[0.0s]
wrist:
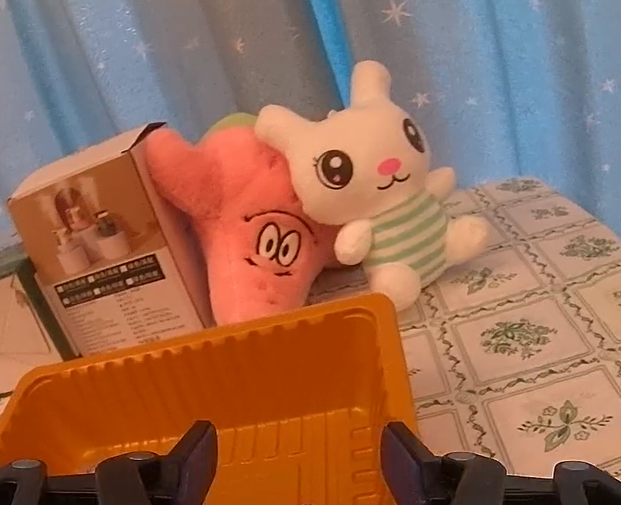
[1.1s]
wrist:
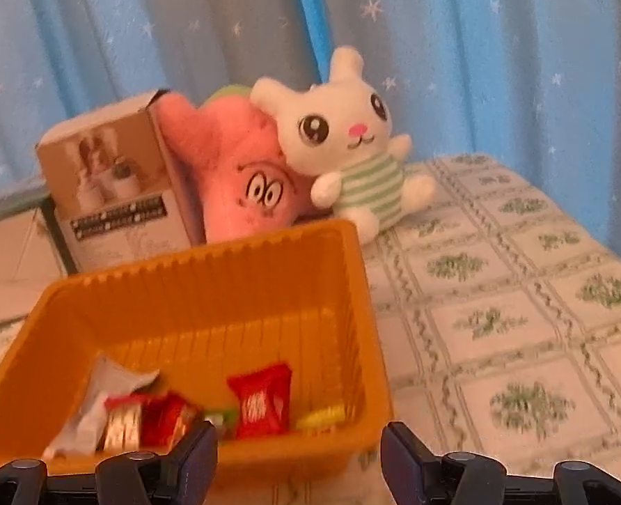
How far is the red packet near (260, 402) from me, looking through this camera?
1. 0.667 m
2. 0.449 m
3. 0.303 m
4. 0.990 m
3
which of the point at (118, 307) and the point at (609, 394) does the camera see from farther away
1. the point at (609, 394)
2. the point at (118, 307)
2
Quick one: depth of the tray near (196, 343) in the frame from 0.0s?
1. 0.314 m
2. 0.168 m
1
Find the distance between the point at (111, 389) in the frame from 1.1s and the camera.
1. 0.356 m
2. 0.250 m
1
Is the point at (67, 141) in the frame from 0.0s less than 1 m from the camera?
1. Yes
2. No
1
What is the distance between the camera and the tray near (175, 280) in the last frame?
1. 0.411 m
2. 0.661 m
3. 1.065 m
1
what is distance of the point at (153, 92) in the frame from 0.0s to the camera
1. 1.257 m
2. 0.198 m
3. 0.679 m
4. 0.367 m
3
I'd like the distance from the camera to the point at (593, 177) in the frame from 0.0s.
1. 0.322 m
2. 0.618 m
2
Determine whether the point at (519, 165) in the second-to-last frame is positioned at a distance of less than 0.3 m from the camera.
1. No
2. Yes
1
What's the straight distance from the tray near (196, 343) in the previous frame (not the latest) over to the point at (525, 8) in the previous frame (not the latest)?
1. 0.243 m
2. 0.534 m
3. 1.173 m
2
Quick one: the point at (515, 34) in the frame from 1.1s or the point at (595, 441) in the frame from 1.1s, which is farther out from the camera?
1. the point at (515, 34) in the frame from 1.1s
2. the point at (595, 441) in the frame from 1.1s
1
